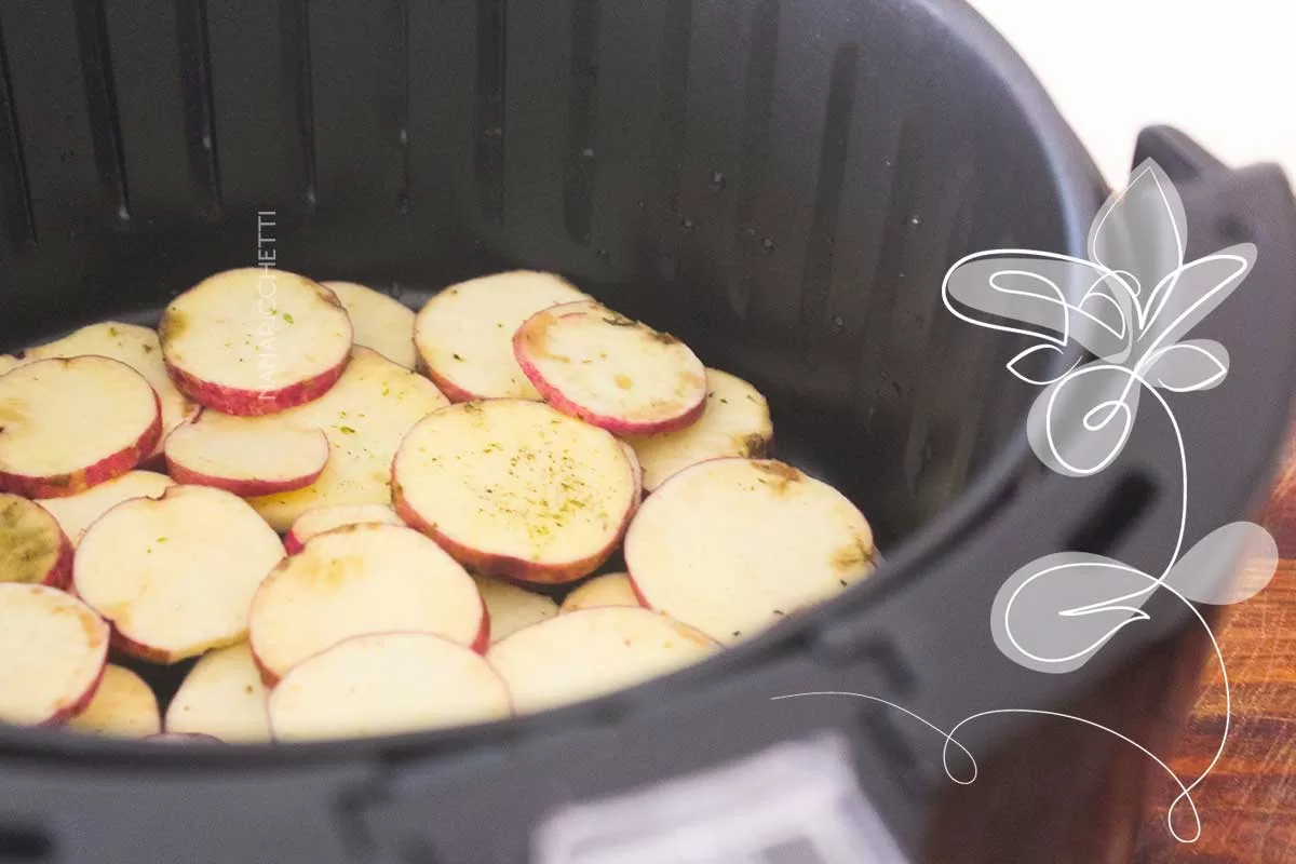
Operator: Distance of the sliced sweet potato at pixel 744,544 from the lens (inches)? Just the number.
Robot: 16.2
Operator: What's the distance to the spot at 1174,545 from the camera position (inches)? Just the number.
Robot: 11.8
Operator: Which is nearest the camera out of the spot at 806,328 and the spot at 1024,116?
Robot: spot at 1024,116
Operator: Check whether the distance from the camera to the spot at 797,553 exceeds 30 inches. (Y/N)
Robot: N
